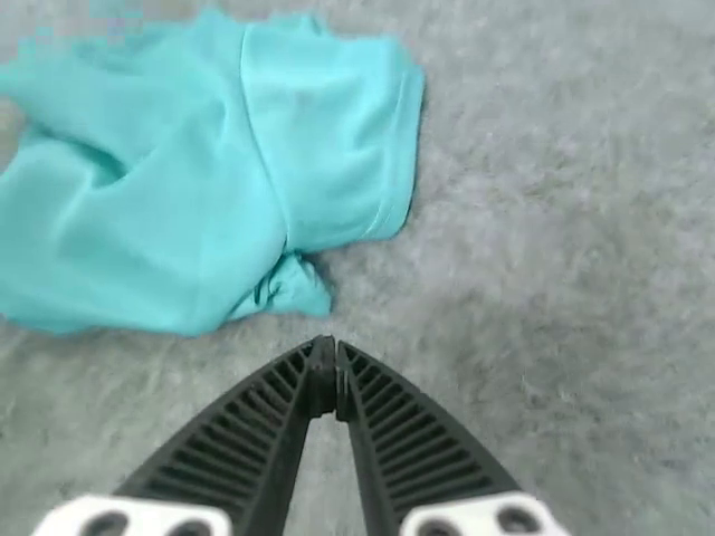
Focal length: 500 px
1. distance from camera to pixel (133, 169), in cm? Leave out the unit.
19.7
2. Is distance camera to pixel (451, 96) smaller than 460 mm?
Yep
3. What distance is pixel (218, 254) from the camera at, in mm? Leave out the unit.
202
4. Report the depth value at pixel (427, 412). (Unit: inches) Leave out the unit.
3.9
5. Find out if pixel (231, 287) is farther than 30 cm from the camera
Nope
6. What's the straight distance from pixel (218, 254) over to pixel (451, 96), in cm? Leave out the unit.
15.1
